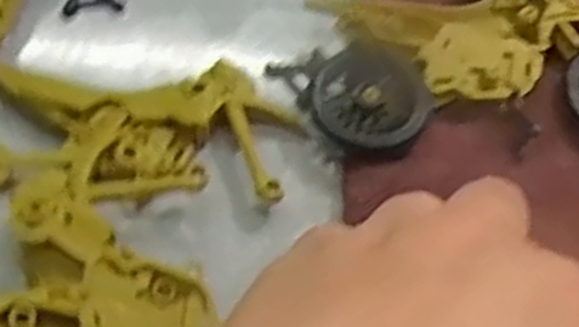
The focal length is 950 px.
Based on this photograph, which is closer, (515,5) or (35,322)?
(35,322)

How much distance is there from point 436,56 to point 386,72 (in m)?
0.019

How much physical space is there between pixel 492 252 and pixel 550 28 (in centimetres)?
15.0

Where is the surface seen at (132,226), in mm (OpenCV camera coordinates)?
(-46, 19, 282)

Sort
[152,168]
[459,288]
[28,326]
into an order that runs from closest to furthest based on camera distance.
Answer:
[459,288]
[28,326]
[152,168]

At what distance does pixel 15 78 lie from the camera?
0.299 metres

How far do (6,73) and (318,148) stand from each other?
0.330 ft

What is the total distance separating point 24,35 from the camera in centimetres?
31.4

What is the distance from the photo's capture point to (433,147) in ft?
0.978

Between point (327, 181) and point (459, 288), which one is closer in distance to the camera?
point (459, 288)

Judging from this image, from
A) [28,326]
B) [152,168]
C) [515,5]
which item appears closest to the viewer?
[28,326]

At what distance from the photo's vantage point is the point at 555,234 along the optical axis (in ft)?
0.942

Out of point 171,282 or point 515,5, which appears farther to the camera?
point 515,5

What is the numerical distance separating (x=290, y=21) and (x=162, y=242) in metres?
0.096

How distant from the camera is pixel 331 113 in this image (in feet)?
0.968

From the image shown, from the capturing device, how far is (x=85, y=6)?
32.5 centimetres

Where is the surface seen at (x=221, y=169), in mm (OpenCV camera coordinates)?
(-21, 2, 295)

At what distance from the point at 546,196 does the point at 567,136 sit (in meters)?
0.024

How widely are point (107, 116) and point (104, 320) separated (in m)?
0.075

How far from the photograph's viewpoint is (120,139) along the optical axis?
0.948 ft

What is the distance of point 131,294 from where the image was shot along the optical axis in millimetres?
252

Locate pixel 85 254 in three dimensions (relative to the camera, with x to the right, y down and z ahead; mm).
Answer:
(-55, 24, 257)

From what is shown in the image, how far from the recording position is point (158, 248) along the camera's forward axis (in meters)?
0.278
